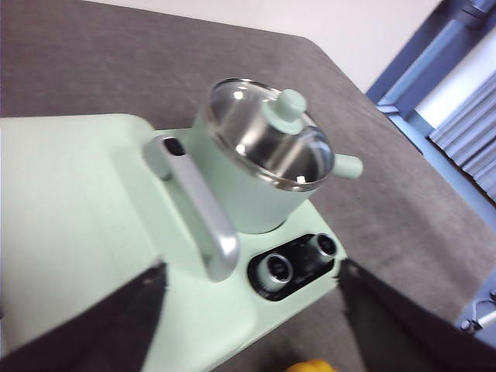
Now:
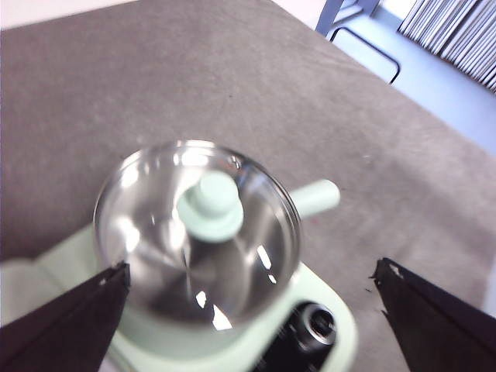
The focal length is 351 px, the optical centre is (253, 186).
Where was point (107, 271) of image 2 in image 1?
on the gripper
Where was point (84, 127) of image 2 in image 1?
[176, 84]
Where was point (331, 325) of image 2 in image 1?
[334, 250]
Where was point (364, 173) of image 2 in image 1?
[377, 194]
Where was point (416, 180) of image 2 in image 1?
[419, 217]
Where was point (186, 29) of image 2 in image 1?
[263, 54]
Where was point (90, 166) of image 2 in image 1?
[175, 108]
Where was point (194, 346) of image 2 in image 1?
[236, 212]
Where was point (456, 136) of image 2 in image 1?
[461, 202]
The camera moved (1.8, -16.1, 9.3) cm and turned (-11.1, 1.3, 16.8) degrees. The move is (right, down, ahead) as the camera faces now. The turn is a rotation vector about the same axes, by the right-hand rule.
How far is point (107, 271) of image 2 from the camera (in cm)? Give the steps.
In image 1: it moves with the camera, so can't triangulate
Depth ≈ 11.1 cm
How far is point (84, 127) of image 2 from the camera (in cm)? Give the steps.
In image 1: (176, 84)
Lens distortion: small
With the camera's turn undone = (176, 84) rotated by (11.1, -1.3, -16.8) degrees = (123, 36)
Parallax in y = 36 − 127 = -91 px
Pixels from centre = 36 − 186 = -150 px
Depth = (focal length × move down − pixels from centre × move ahead) ÷ parallax = (351 × (-16.1) − (-150) × 9.3) ÷ (-91) = (-5651.1 − (-1395)) ÷ (-91) = -4256.1 ÷ (-91) = 46.8 cm
